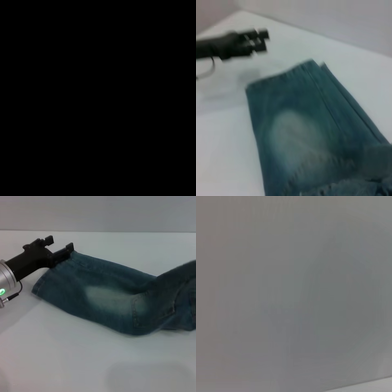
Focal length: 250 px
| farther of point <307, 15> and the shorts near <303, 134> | point <307, 15> |
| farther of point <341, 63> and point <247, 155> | point <341, 63> |
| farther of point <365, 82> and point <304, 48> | point <304, 48> |
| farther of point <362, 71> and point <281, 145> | point <362, 71> |
